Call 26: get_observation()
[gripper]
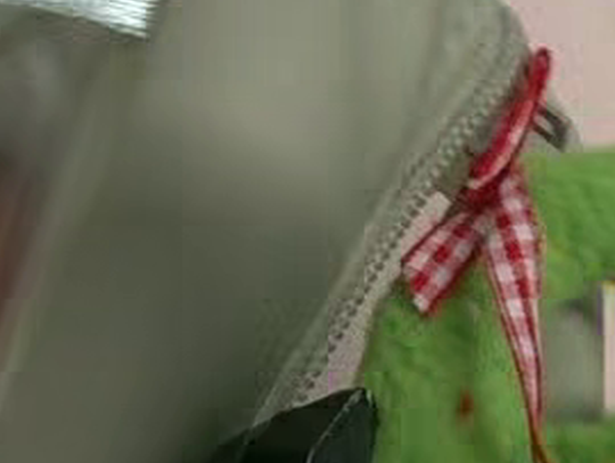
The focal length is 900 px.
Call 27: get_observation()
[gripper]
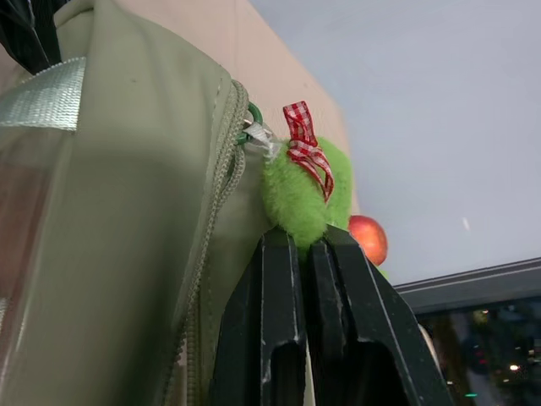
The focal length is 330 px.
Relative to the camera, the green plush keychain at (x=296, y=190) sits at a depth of 3.6 inches.
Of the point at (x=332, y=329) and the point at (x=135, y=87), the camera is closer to the point at (x=332, y=329).
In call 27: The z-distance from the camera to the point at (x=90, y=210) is 3.0 inches.
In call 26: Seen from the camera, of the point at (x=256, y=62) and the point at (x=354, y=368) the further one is the point at (x=354, y=368).
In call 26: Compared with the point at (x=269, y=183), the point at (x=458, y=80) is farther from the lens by 0.8 inches.
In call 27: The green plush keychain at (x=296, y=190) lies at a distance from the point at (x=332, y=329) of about 1.6 inches.
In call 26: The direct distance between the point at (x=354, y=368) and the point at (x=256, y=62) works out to 1.8 inches.
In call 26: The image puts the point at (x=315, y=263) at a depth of 3.8 inches.
